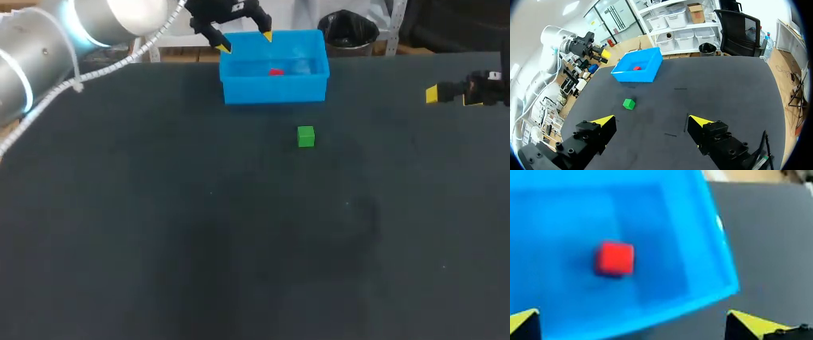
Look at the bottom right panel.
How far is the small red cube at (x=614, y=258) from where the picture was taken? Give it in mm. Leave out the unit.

240

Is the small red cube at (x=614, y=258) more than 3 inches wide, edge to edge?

no

